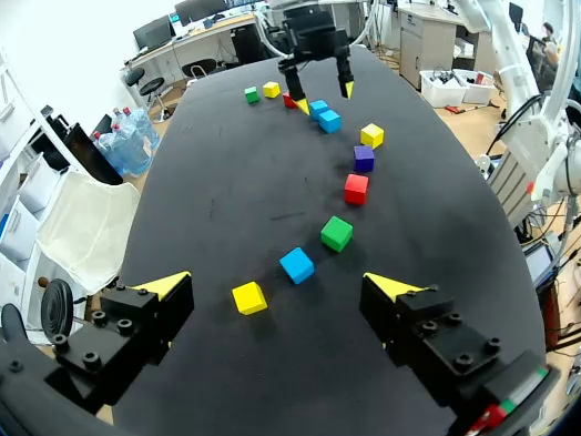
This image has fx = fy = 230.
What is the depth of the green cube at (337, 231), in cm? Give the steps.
Actual span ≈ 3.7 cm
Edges: (328, 245), (344, 221)
Span in the image = sqrt((344 - 328)^2 + (245 - 221)^2) = 29 px
Depth = focal length * actual span / span in the image = 230 * 3.7 / 29 = 29.3 cm
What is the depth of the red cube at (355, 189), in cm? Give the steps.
Actual span ≈ 4.0 cm
Edges: (354, 203), (357, 175)
Span in the image = sqrt((357 - 354)^2 + (203 - 175)^2) = 28 px
Depth = focal length * actual span / span in the image = 230 * 4.0 / 28 = 32.9 cm
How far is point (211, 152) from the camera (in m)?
0.484
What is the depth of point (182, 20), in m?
2.199
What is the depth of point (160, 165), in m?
0.502
